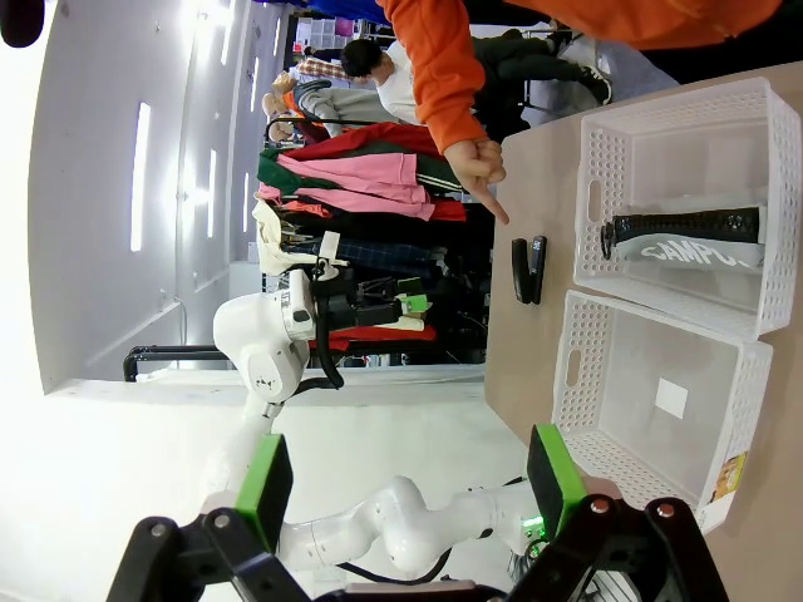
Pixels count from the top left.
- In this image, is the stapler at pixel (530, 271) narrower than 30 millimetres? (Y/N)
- N
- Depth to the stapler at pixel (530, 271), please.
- It's about 0.779 metres away.
